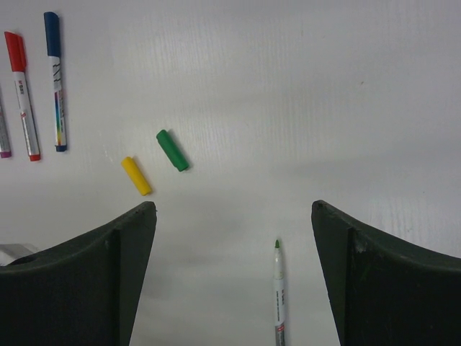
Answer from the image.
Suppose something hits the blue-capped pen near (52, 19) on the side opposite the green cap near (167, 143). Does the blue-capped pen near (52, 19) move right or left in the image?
right
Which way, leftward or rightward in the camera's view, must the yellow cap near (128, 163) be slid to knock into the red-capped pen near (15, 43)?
leftward
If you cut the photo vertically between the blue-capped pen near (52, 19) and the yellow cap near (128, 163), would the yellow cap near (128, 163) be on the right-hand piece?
yes
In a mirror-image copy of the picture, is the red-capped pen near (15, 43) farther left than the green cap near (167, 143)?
no
